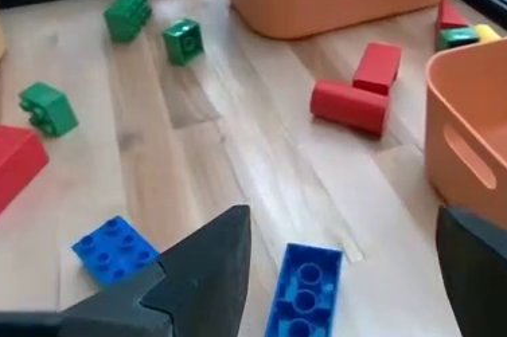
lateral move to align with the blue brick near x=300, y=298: left by 0.4 in
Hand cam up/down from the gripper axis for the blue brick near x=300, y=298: down
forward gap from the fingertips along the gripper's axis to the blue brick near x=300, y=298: 3.6 in
